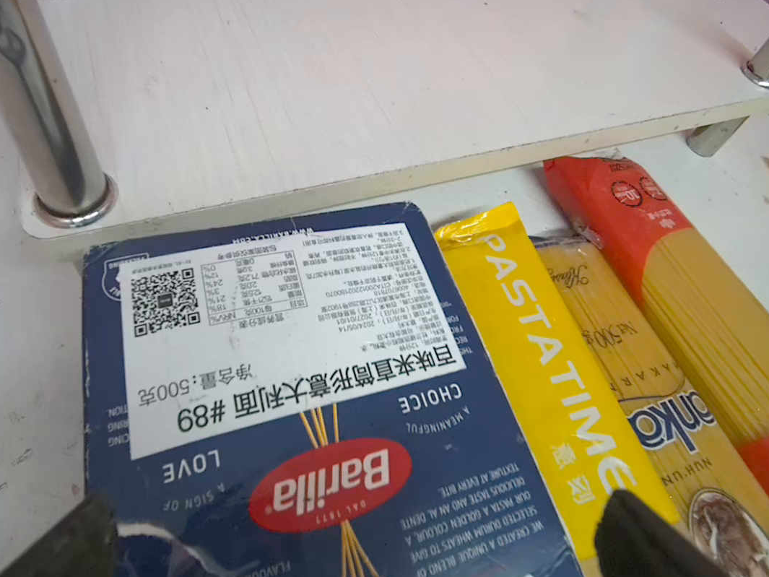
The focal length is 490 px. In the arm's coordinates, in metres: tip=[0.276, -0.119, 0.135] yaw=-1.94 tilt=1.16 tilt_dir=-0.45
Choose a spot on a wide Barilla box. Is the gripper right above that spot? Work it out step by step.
Wide Barilla box: at (309, 463)
Going straight down, the gripper lands at: (319, 568)
Gap right in the image ≈ -0.005 m
Gap up in the image ≈ 0.026 m
Image right, in the arm's axes = (cos(yaw), sin(yaw)) = (cos(-1.94), sin(-1.94)) = (-0.361, -0.933)
Image up, in the arm's axes = (-sin(yaw), cos(yaw)) = (0.933, -0.361)
Move = gap right × image right + gap up × image up = -0.005 × (-0.361, -0.933) + 0.026 × (0.933, -0.361) = (0.026, -0.005) m
Goal = tip + move = (0.276, -0.119) + (0.026, -0.005) = (0.302, -0.124) m
Length of the move = √(0.026² + (-0.005)²) = 0.026 m
Lined up (within 0.02 m)? 0.026 ≥ 0.02, so no
